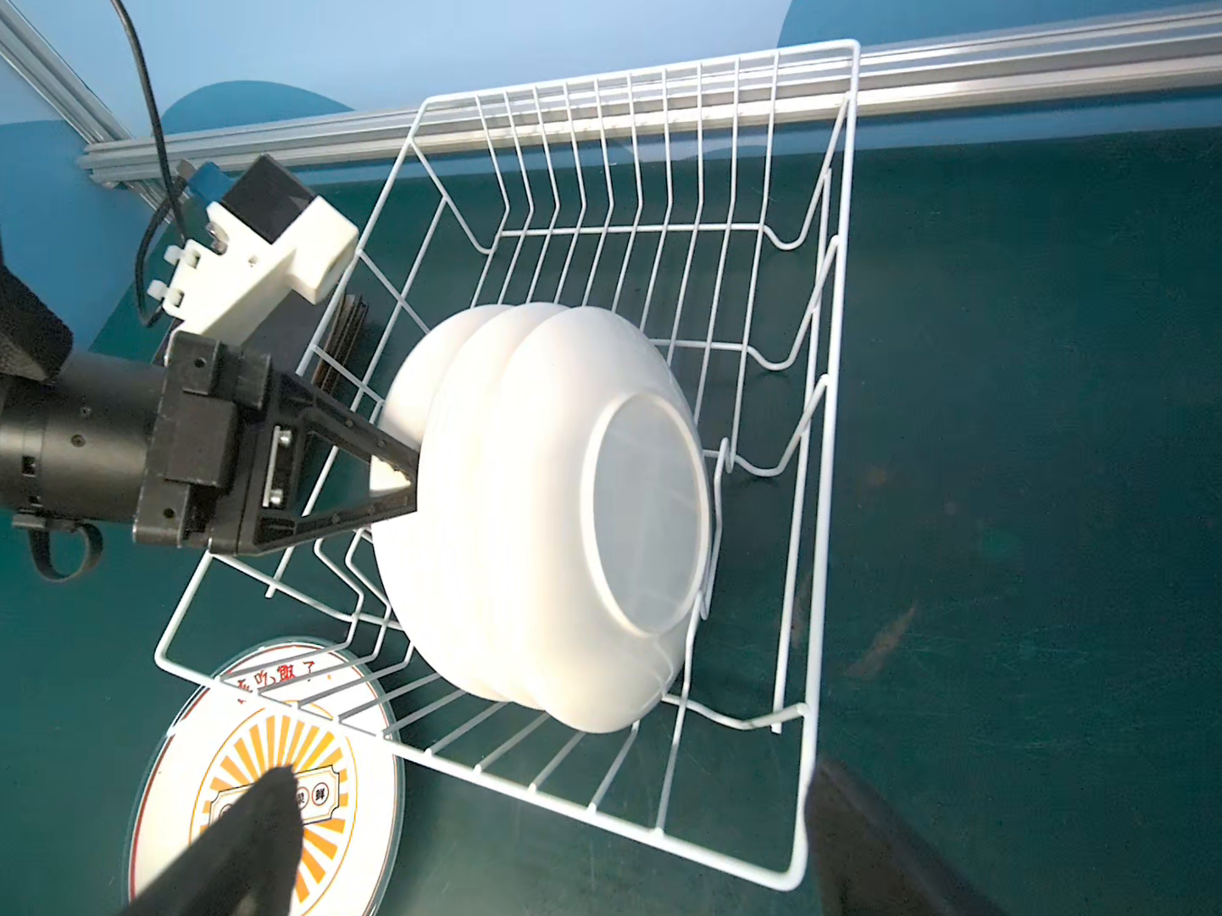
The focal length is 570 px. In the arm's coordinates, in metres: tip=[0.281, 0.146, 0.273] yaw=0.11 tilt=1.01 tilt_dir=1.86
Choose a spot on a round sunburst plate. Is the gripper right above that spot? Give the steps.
Round sunburst plate: pixel (227, 743)
Where the gripper would land: (669, 803)
Offset right in the picture: about -0.300 m
Offset up in the picture: about 0.038 m
Picture right, in the arm's axes = (cos(yaw), sin(yaw)) = (cos(0.11), sin(0.11)) = (0.994, 0.110)
Picture up, in the arm's axes = (-sin(yaw), cos(yaw)) = (-0.110, 0.994)
Move = offset right * picture right + offset up * picture up = -0.300 * (0.994, 0.110) + 0.038 * (-0.110, 0.994) = (-0.302, 0.005) m
Target = tip + move = (0.281, 0.146) + (-0.302, 0.005) = (-0.021, 0.151) m
Distance to move = sqrt((-0.302)^2 + 0.005^2) = 0.302 m
Lined up (within 0.02 m)? 0.302 >= 0.02, so no
